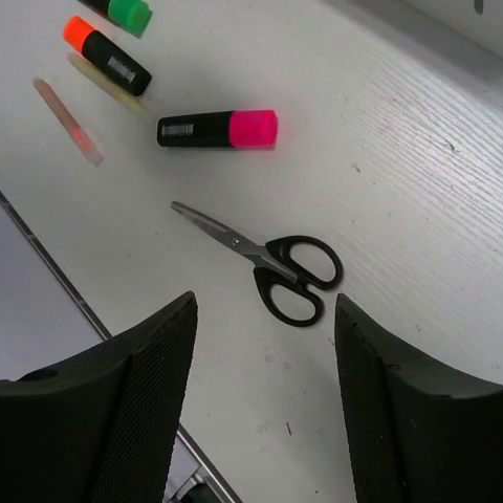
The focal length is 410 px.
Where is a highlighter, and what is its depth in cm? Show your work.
Position in the image: (89, 42)
Opposite edges: (96, 68), (115, 45)
Size in the image = sqrt((115 - 96)**2 + (68 - 45)**2) = 30 px
Real size ~ 2.6 cm
Depth = focal length * real size / size in the image = 410 * 2.6 / 30 = 35.5 cm
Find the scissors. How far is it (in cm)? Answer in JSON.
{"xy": [276, 267], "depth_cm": 30.3}
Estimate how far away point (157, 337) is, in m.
0.10
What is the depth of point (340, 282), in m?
0.29
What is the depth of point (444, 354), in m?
0.26
